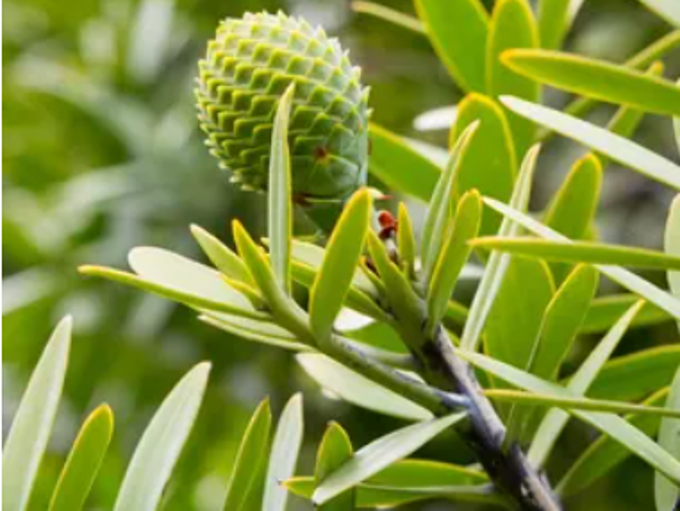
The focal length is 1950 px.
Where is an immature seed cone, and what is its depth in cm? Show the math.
Position in the image: (313, 117)
Edge pixels: (223, 20), (347, 197)
Span in the image = sqrt((347 - 223)^2 + (197 - 20)^2) = 216 px
Real span: about 3.1 cm
Depth = focal length * real span / span in the image = 1950 * 3.1 / 216 = 28.0 cm
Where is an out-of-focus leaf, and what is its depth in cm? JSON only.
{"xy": [150, 477], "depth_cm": 28.8}
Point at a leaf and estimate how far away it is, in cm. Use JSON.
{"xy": [602, 254], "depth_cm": 22.8}
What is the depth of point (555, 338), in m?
0.271
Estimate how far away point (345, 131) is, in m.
0.280
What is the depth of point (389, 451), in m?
0.250
